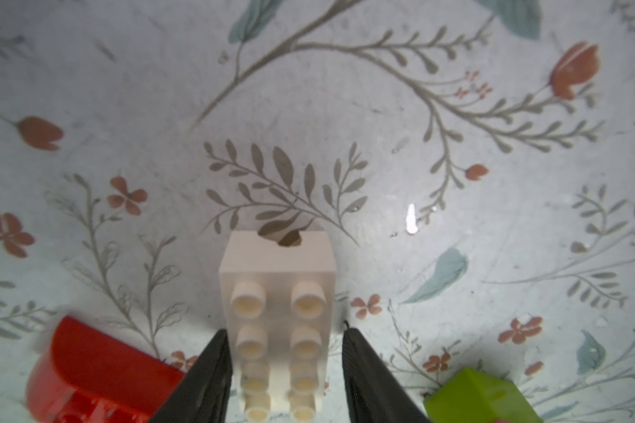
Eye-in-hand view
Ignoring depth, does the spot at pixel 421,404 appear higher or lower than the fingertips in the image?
Lower.

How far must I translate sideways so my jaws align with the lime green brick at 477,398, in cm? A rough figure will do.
8 centimeters to the right.

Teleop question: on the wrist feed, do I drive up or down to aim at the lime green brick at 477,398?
Down.

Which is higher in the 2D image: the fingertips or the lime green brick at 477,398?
The fingertips.

